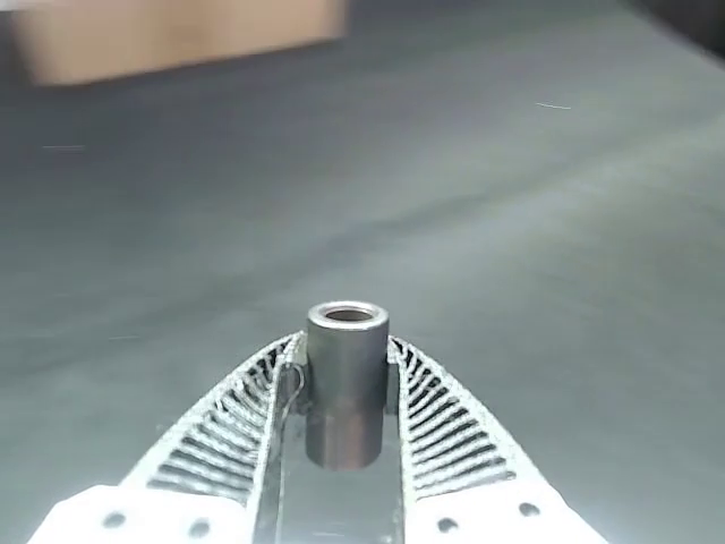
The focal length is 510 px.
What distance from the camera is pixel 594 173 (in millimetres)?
309

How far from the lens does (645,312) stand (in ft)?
0.823

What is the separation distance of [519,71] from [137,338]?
31.0 centimetres

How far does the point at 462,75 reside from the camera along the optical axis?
14.28 inches

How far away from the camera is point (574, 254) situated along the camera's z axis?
0.269 m

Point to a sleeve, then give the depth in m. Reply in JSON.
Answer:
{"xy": [346, 391], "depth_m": 0.116}

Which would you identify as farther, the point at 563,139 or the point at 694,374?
the point at 563,139

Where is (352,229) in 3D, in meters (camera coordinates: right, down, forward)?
(-0.002, -0.018, 0.269)

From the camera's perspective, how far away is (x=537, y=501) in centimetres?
7.6

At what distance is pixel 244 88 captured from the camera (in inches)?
13.01

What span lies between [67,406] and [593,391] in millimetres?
215

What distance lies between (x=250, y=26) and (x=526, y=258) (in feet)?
0.781

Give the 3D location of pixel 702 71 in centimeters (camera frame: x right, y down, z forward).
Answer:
(26.6, -14.7, 39.4)

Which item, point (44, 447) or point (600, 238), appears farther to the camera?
point (600, 238)

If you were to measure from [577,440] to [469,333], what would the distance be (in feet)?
0.197

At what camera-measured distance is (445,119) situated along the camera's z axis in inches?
13.06

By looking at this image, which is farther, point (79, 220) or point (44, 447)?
point (79, 220)

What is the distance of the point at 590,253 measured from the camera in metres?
0.270
